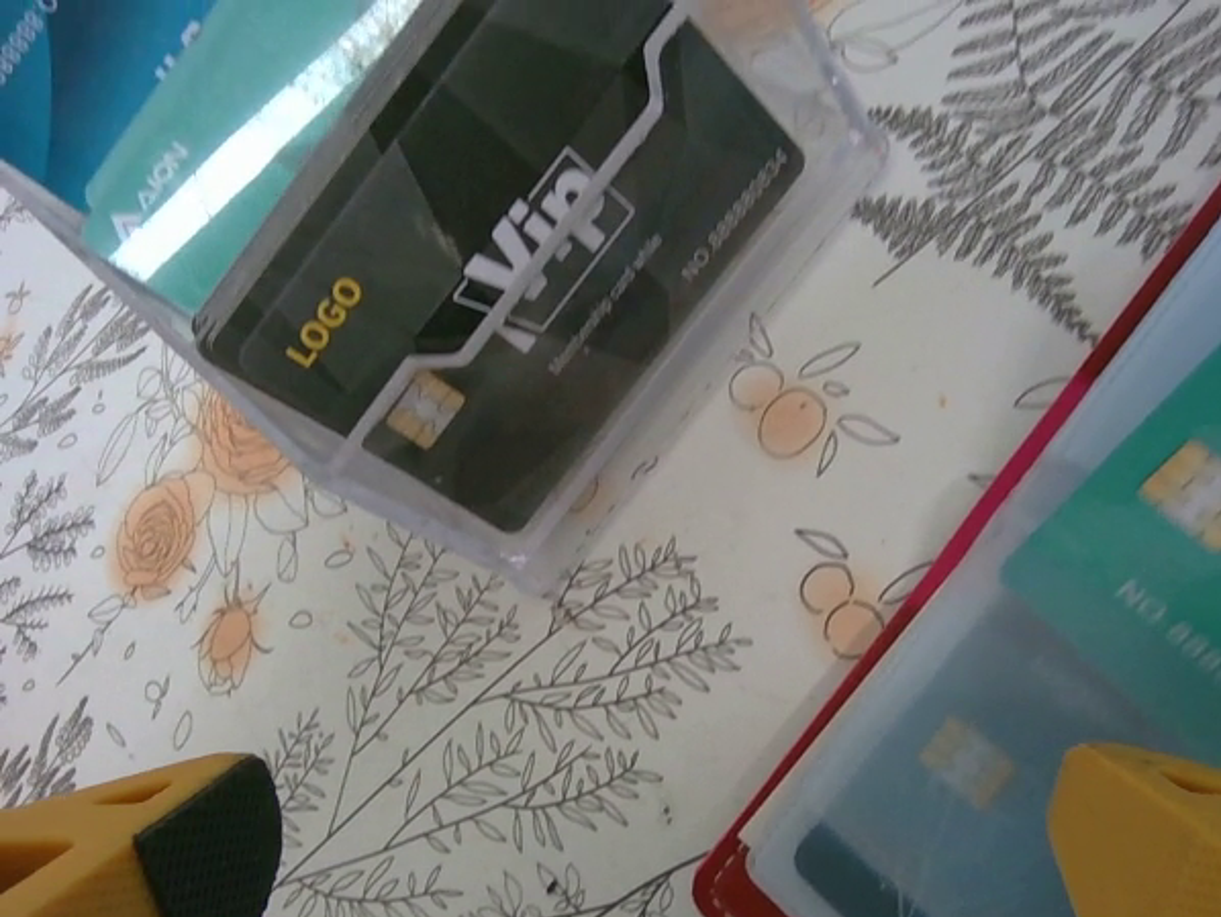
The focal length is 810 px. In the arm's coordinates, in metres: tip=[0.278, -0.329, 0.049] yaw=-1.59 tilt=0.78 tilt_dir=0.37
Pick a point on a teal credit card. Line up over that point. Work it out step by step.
Teal credit card: pixel (1205, 552)
Spot straight below the gripper: (755, 765)
Offset right in the image ≈ 0.064 m
Offset up in the image ≈ 0.026 m
Image right, in the arm's axes = (cos(yaw), sin(yaw)) = (cos(-1.59), sin(-1.59)) = (-0.019, -1.000)
Image up, in the arm's axes = (-sin(yaw), cos(yaw)) = (1.000, -0.019)
Move = offset right × image right + offset up × image up = 0.064 × (-0.019, -1.000) + 0.026 × (1.000, -0.019) = (0.025, -0.064) m
Target = tip + move = (0.278, -0.329) + (0.025, -0.064) = (0.303, -0.393) m
Distance to move = √(0.025² + (-0.064)²) = 0.069 m
Lined up before the move (within 0.02 m)? 0.069 ≥ 0.02, so no
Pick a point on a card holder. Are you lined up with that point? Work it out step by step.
Card holder: pixel (746, 915)
Spot straight below the gripper: (755, 765)
Offset right in the image ≈ -0.003 m
Offset up in the image ≈ -0.022 m
Image right, in the arm's axes = (cos(yaw), sin(yaw)) = (cos(-1.59), sin(-1.59)) = (-0.019, -1.000)
Image up, in the arm's axes = (-sin(yaw), cos(yaw)) = (1.000, -0.019)
Move = offset right × image right + offset up × image up = -0.003 × (-0.019, -1.000) + (-0.022) × (1.000, -0.019) = (-0.022, 0.003) m
Target = tip + move = (0.278, -0.329) + (-0.022, 0.003) = (0.256, -0.326) m
Distance to move = √((-0.022)² + 0.003²) = 0.022 m
Lined up (within 0.02 m)? 0.022 ≥ 0.02, so no
